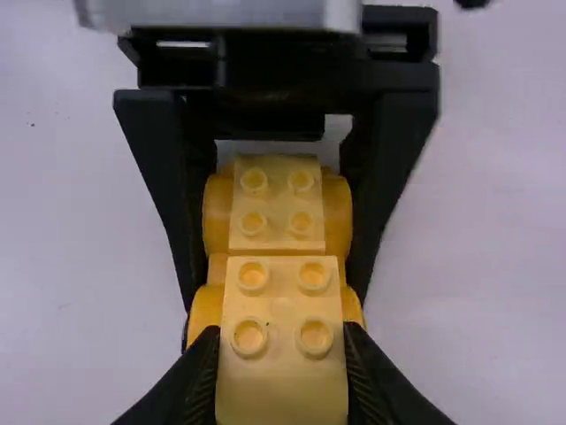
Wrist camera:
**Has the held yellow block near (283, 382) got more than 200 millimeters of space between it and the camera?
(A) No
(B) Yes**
(A) No

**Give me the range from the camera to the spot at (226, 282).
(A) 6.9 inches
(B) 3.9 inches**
(B) 3.9 inches

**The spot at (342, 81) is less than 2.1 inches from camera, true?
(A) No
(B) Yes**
(A) No

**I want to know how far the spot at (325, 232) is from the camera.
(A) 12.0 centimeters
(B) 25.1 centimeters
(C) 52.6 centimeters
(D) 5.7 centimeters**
(A) 12.0 centimeters

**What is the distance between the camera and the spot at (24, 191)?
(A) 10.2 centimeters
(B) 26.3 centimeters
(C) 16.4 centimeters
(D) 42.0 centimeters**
(C) 16.4 centimeters

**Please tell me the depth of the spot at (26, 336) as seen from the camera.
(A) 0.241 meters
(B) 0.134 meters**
(B) 0.134 meters

